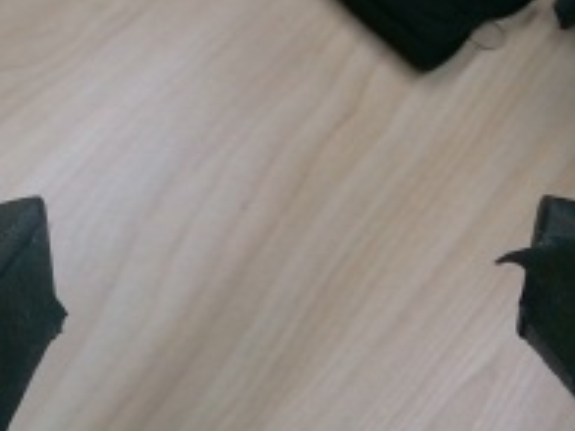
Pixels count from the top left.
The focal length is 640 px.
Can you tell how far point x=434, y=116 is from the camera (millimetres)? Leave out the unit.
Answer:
301
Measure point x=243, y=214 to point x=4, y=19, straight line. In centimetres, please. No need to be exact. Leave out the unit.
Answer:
14
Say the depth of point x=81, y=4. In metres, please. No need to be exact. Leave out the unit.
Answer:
0.29
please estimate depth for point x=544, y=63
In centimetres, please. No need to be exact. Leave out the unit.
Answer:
33
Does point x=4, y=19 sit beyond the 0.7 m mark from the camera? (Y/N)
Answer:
N.
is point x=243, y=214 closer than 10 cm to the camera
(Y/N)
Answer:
N.
